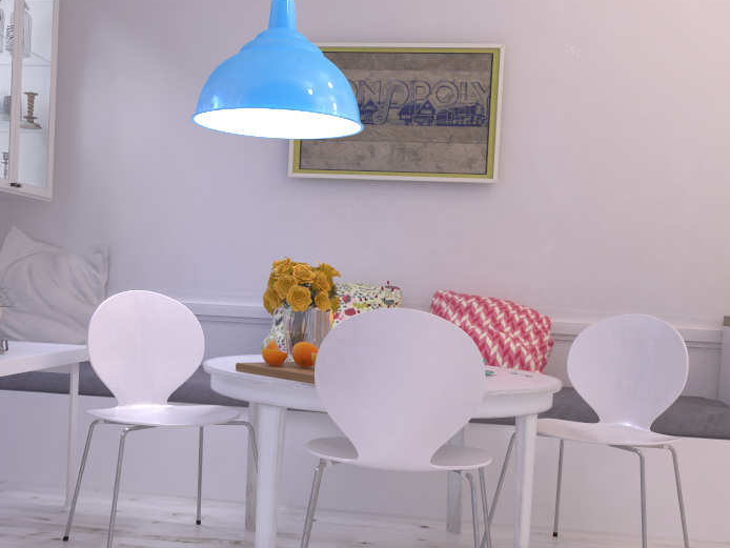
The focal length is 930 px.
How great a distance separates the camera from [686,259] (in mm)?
4295

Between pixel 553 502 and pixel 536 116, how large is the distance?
1780 millimetres

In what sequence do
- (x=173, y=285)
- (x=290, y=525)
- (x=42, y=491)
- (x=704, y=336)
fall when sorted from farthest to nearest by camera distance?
1. (x=173, y=285)
2. (x=704, y=336)
3. (x=42, y=491)
4. (x=290, y=525)

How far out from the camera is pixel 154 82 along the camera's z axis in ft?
15.0

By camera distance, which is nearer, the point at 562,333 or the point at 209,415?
the point at 209,415

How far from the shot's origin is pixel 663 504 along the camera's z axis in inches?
140

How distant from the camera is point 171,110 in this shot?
14.9 feet

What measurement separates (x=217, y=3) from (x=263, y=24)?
253 mm

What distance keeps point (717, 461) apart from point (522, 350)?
33.4 inches

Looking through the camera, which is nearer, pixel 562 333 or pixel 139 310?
pixel 139 310

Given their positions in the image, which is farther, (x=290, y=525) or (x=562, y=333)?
(x=562, y=333)

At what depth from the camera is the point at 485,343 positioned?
3.90 metres

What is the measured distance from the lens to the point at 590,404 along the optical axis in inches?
133

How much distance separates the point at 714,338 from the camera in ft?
14.0

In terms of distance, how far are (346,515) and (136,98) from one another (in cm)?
230

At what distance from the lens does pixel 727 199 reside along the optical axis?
4285mm

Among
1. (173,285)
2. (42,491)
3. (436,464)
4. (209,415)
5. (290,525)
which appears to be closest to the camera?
(436,464)

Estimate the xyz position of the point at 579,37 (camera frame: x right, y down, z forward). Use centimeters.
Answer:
(97, -107, 437)

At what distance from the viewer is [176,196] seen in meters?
4.54

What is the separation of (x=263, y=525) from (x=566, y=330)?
2165mm

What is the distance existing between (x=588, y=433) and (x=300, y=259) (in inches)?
69.6

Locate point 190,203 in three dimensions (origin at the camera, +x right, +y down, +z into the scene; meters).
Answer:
(-0.85, -0.34, 4.53)

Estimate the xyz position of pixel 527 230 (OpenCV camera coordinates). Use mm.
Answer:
(747, -197, 4370)
